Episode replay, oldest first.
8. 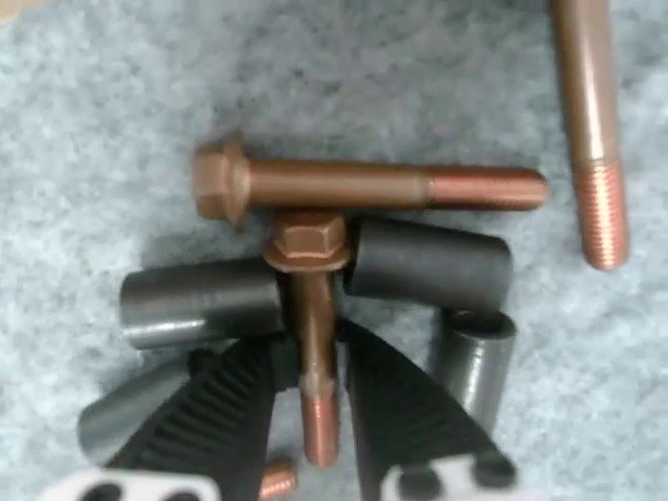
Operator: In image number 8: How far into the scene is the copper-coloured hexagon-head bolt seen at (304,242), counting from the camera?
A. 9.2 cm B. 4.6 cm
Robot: A.
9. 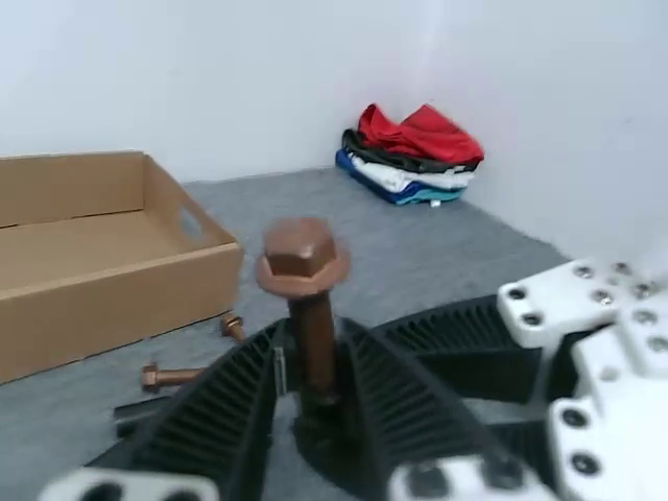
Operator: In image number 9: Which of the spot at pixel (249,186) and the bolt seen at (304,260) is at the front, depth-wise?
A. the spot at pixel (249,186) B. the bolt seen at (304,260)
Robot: B.
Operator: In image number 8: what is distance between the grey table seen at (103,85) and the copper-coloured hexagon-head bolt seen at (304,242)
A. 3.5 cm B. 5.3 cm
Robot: B.
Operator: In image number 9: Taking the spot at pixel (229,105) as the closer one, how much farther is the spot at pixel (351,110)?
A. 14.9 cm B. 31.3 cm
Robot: A.
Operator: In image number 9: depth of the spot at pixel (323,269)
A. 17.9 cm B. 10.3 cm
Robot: B.
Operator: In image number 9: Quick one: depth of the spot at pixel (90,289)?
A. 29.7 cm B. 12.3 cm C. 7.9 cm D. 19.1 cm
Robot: A.
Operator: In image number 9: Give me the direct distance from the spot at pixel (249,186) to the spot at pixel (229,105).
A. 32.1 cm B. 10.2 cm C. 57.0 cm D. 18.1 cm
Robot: B.
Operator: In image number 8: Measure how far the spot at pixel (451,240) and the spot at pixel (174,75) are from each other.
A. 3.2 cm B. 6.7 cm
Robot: B.
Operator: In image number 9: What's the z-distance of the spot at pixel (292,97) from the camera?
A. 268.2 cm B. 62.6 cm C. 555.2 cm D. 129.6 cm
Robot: B.
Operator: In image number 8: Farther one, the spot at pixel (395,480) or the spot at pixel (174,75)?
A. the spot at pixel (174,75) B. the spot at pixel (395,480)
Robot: A.
